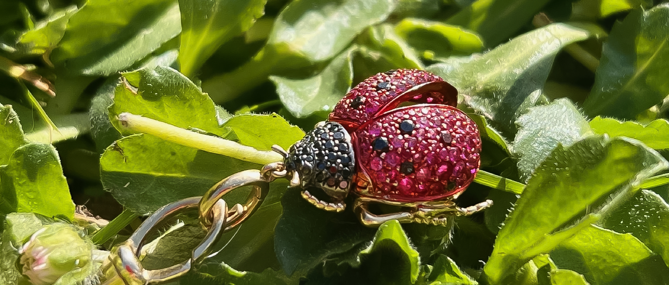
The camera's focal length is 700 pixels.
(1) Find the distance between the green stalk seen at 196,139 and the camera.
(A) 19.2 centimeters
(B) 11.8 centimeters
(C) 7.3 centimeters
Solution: (C) 7.3 centimeters
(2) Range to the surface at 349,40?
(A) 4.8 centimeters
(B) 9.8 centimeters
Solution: (B) 9.8 centimeters
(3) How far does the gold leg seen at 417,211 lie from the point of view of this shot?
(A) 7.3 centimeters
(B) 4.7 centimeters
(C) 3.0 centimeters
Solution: (A) 7.3 centimeters
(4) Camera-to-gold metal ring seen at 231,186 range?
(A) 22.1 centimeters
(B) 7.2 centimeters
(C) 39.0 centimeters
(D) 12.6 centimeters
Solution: (B) 7.2 centimeters
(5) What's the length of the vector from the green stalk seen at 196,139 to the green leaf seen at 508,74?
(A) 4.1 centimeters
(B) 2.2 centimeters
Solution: (A) 4.1 centimeters
